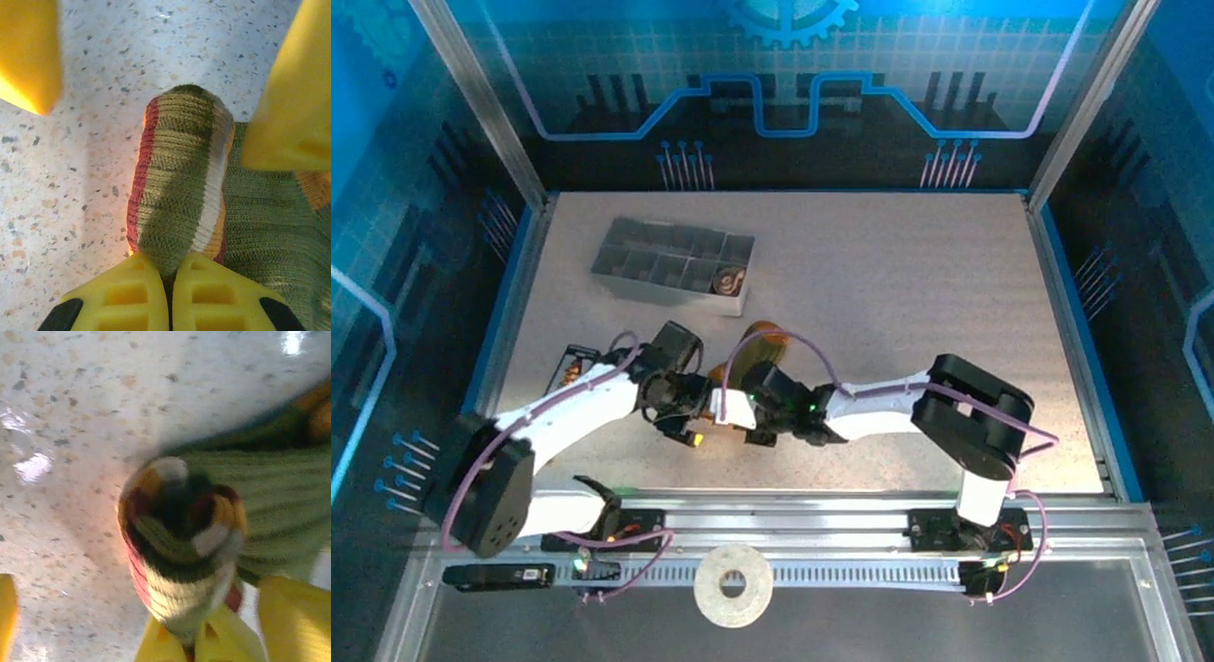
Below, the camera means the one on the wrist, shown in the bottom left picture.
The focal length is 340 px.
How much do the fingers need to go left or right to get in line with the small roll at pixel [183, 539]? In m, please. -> right by 0.012 m
